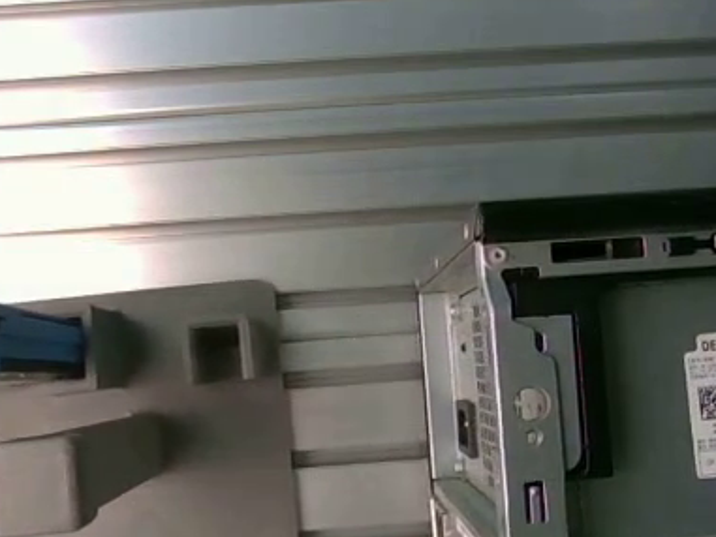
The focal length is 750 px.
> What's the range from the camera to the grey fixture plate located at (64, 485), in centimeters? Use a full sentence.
The grey fixture plate located at (64, 485) lies at roughly 22.2 centimeters from the camera.
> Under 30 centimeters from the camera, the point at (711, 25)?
no
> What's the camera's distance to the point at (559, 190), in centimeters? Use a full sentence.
Relative to the camera, the point at (559, 190) sits at a depth of 38.6 centimeters.
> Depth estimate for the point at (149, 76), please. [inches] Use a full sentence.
The camera is separated from the point at (149, 76) by 15.4 inches.
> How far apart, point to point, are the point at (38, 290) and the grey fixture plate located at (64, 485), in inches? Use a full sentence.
From the point at (38, 290) to the grey fixture plate located at (64, 485) it is 7.0 inches.
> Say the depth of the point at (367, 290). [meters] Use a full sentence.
The camera is separated from the point at (367, 290) by 0.378 meters.
